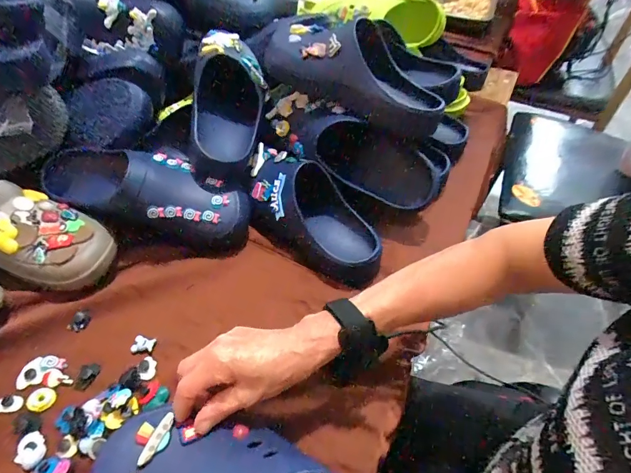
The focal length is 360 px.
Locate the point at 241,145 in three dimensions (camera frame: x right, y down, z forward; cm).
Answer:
(-11.9, -14.6, 58.0)

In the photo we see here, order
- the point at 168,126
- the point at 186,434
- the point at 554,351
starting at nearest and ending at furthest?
the point at 186,434, the point at 168,126, the point at 554,351

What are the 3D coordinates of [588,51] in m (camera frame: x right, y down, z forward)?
(0.958, -0.651, 1.273)

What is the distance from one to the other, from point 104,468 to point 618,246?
438 mm

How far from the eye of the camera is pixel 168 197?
51.1 centimetres

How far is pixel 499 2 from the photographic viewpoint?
43.61 inches

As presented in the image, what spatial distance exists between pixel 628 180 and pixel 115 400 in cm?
107.4

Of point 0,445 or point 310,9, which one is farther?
point 310,9

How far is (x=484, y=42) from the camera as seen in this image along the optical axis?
1042 millimetres

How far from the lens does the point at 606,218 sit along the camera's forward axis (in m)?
0.262

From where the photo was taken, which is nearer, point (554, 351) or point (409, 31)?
point (409, 31)

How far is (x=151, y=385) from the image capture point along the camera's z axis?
396 mm

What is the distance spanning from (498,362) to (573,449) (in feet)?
3.148

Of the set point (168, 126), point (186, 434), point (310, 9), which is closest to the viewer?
point (186, 434)

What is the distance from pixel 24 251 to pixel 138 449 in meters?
0.292

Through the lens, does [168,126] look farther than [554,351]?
No

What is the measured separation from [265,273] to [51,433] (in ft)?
0.923

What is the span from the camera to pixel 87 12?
1.981ft

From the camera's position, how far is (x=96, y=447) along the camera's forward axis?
0.354 metres

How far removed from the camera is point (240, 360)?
307 mm

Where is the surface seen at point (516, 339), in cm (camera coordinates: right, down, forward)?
(58.3, 29.8, 105.2)

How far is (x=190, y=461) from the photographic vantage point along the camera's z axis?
303mm
